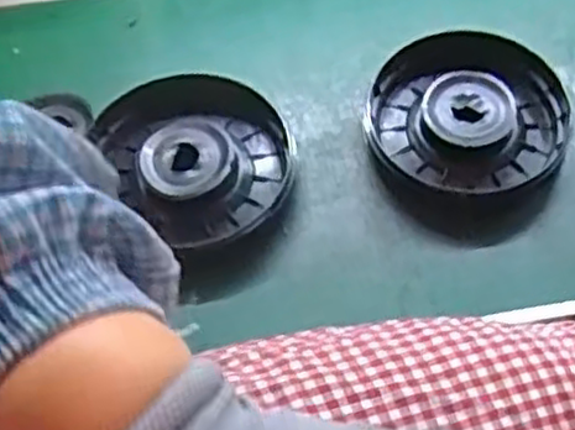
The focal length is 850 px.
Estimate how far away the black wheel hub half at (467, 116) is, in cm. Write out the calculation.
Opposite edges: (363, 120), (571, 120)
Actual span ≈ 14.1 cm
Span in the image = 571 - 363 = 208 px
Depth = focal length × actual span / span in the image = 850 × 14.1 / 208 = 57.6 cm
